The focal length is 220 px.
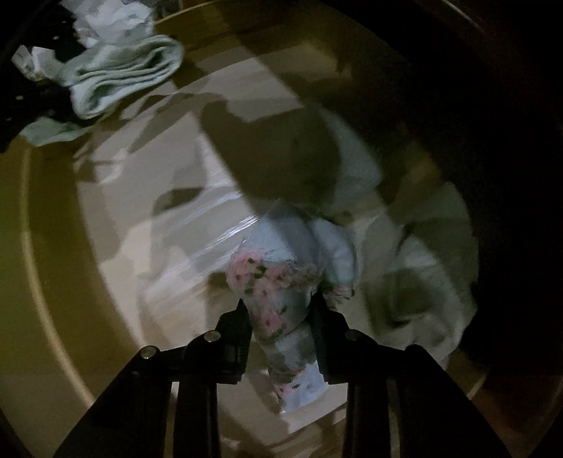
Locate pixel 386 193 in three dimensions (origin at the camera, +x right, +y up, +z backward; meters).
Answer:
(0.082, 0.034, -0.150)

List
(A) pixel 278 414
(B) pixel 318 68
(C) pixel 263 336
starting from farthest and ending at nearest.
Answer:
(B) pixel 318 68 → (A) pixel 278 414 → (C) pixel 263 336

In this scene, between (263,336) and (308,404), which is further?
(308,404)

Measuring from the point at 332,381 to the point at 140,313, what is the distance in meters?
0.139

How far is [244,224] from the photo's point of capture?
0.462ft

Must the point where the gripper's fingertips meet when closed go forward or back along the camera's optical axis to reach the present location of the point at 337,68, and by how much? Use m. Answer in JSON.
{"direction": "forward", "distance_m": 0.034}

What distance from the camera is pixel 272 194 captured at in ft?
0.474

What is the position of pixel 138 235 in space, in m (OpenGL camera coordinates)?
(-0.104, 0.002, -0.135)

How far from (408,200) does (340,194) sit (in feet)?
0.197

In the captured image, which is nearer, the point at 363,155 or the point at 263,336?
the point at 263,336

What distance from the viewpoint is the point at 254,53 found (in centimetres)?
15.6

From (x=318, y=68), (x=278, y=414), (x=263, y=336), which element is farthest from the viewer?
(x=318, y=68)

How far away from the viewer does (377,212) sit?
0.148m

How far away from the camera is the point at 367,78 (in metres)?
0.154

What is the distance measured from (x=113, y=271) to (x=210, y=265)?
0.276 feet

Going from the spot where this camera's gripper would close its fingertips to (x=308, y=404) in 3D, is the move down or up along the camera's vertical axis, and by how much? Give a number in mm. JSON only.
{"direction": "down", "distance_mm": 88}

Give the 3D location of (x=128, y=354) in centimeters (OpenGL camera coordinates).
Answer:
(-12.1, -9.2, -12.3)

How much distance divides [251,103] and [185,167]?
0.075 metres

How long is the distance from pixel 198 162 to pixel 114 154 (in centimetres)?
9.0

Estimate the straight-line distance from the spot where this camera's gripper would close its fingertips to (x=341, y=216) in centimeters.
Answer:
6.8

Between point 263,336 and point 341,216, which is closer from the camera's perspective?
point 263,336

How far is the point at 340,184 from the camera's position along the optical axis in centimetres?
14.8

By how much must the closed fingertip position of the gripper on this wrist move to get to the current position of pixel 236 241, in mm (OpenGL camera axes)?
(-30, 35, -10)

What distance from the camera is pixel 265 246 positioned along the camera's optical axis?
0.330 ft

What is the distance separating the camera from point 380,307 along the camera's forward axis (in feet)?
0.452

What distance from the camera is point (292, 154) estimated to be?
0.149 meters

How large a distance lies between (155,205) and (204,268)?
0.060 m
